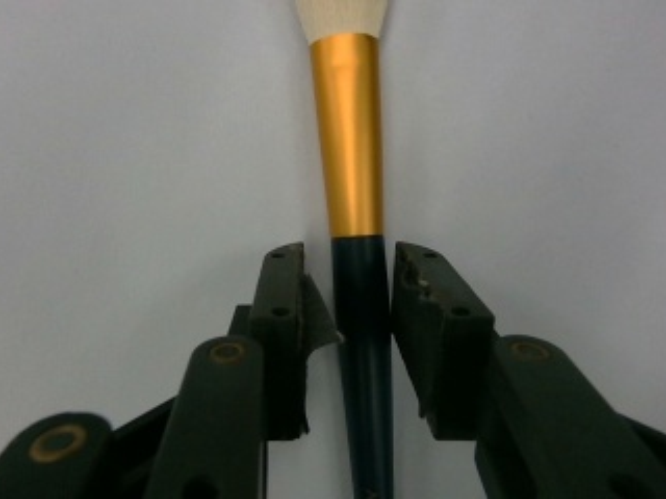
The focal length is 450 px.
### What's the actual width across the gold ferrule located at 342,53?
Edge to edge, the gold ferrule located at 342,53 spans 12 millimetres.

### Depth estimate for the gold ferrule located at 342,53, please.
The gold ferrule located at 342,53 appears at a camera distance of 102 millimetres.

